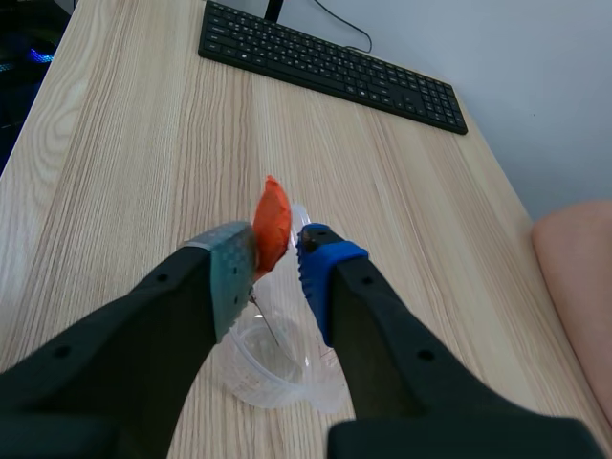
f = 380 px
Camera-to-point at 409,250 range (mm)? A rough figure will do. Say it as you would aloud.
three hundred ninety-one millimetres
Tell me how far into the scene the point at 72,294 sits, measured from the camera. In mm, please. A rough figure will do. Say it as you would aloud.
two hundred forty-four millimetres
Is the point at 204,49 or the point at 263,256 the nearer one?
the point at 263,256
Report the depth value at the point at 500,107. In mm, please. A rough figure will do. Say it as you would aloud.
six hundred sixty-three millimetres
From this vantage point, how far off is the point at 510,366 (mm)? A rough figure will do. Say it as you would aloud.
three hundred forty-eight millimetres
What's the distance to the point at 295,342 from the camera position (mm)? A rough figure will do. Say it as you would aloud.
two hundred eighty-two millimetres
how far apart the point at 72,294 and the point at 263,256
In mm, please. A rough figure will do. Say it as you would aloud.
one hundred eighty-five millimetres
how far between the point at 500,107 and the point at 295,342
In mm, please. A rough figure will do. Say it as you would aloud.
five hundred ninety-nine millimetres
